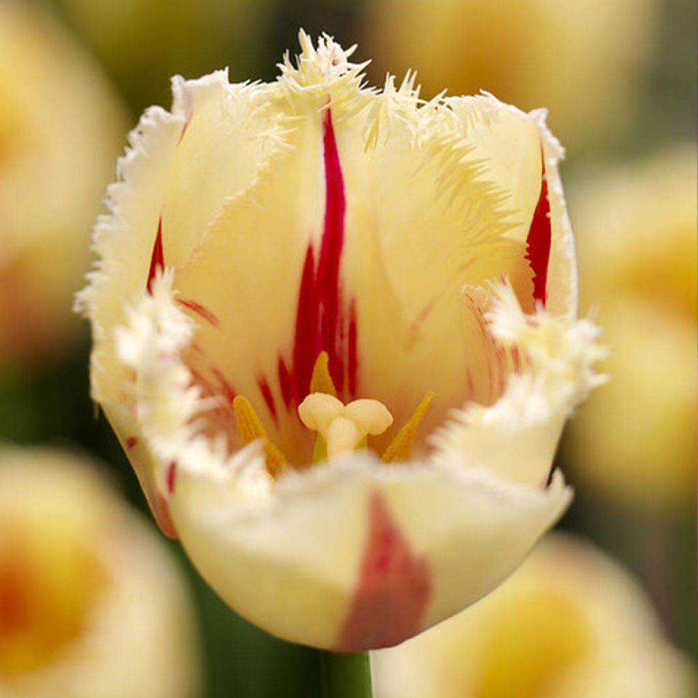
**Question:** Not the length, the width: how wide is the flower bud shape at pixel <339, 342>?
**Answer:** roughly 5.0 centimetres

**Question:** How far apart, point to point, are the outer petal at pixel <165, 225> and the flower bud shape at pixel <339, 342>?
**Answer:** roughly 3.0 centimetres

